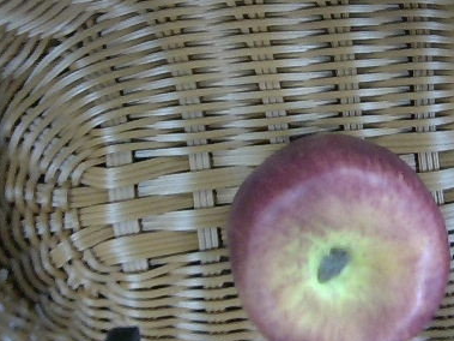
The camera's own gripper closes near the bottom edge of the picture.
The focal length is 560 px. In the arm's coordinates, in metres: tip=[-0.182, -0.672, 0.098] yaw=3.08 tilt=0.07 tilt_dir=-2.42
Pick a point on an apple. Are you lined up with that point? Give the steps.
Apple: pixel (339, 246)
Spot straight below the gripper: (303, 321)
Gap right in the picture: about 0.012 m
Gap up in the picture: about 0.023 m
Picture right, in the arm's axes = (cos(yaw), sin(yaw)) = (cos(3.08), sin(3.08)) = (-0.998, 0.062)
Picture up, in the arm's axes = (-sin(yaw), cos(yaw)) = (-0.062, -0.998)
Move = gap right * picture right + gap up * picture up = 0.012 * (-0.998, 0.062) + 0.023 * (-0.062, -0.998) = (-0.013, -0.022) m
Target = tip + move = (-0.182, -0.672) + (-0.013, -0.022) = (-0.195, -0.694) m
Length of the move = sqrt((-0.013)^2 + (-0.022)^2) = 0.026 m
Lined up (within 0.02 m)? 0.026 >= 0.02, so no
